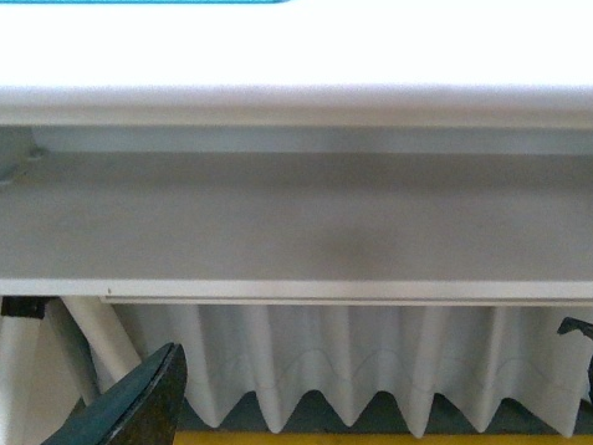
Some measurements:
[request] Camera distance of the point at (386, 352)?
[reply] About 812 mm from the camera.
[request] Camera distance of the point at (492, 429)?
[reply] About 817 mm from the camera.
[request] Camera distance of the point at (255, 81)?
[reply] About 220 mm from the camera.
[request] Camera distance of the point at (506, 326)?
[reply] About 782 mm from the camera.
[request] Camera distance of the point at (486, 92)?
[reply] About 210 mm from the camera.
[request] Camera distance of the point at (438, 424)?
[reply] About 833 mm from the camera.
